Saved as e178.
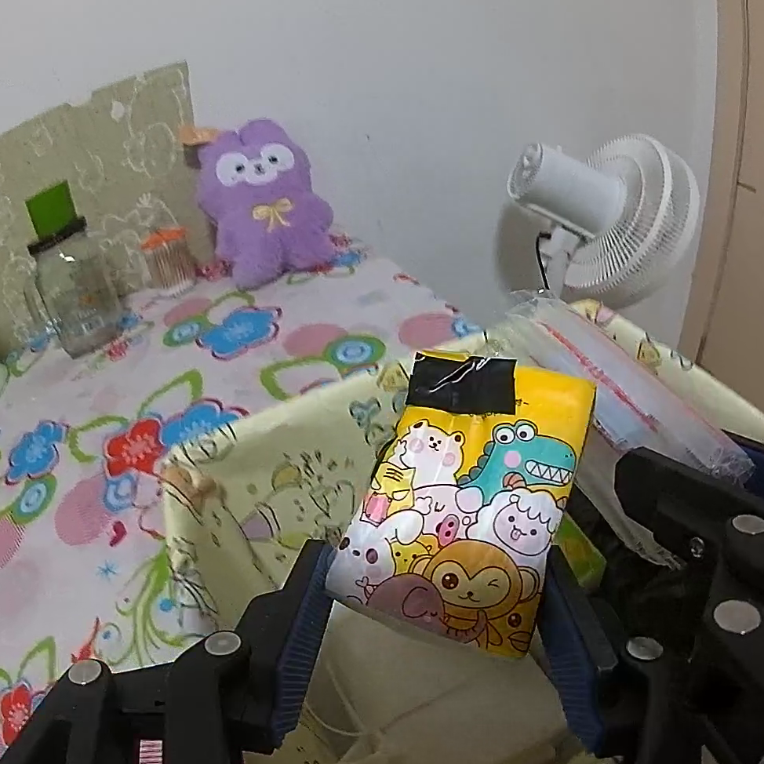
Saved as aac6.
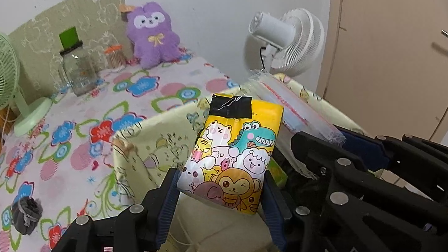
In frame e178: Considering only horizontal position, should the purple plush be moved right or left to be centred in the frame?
Right.

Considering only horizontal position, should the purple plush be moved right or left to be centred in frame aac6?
Right.

